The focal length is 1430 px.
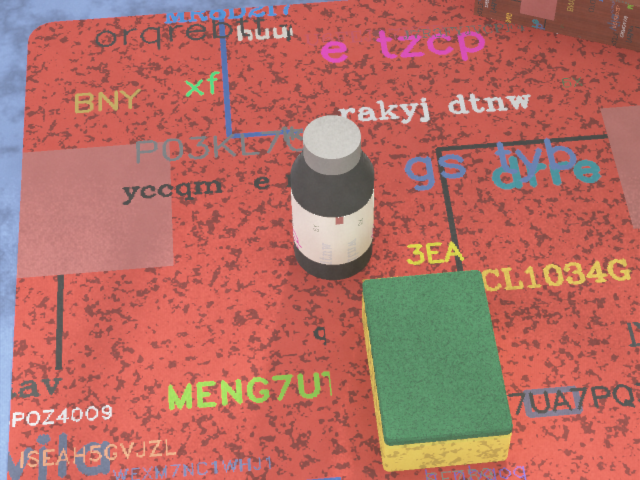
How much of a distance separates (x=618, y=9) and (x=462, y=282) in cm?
23.4

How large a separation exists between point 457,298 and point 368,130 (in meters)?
0.158

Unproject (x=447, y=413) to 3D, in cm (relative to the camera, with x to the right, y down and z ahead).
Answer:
(6.3, 8.6, 71.3)

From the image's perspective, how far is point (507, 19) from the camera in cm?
92.3

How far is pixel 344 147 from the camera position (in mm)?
737

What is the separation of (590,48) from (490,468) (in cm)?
30.9

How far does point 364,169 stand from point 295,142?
0.397 ft

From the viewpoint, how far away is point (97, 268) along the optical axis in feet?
2.665

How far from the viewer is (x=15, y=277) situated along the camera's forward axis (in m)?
0.811

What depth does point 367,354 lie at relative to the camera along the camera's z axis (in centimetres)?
77.0

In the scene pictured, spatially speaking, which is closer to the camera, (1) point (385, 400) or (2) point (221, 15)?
(1) point (385, 400)

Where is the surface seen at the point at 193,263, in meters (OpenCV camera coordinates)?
(-0.072, 0.013, 0.813)

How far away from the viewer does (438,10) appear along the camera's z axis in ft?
3.063

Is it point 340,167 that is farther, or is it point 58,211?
point 58,211

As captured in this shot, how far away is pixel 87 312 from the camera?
794 mm

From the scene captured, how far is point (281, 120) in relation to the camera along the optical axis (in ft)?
2.880

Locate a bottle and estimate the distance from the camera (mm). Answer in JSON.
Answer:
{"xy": [332, 200], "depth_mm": 750}

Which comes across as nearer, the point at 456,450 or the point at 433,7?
the point at 456,450
